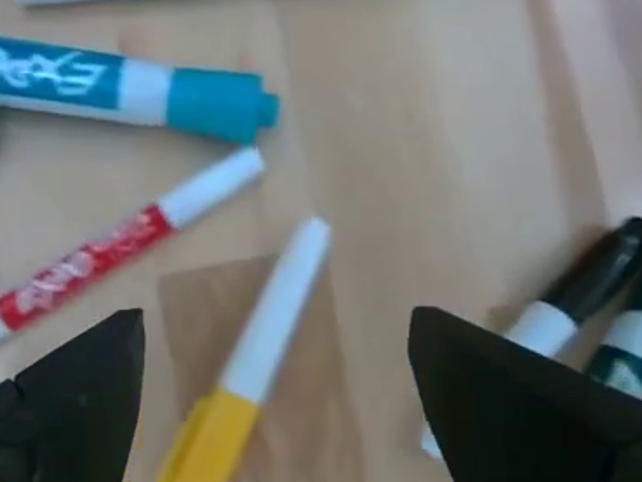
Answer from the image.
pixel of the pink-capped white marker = not visible
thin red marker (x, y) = (46, 289)
